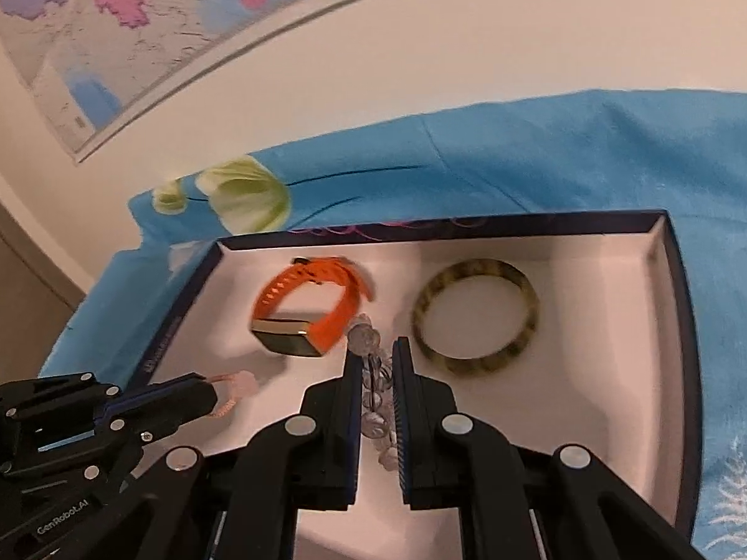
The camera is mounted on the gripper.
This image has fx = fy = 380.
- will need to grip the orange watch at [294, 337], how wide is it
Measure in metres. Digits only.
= 0.068
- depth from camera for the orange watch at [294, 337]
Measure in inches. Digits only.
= 7.5
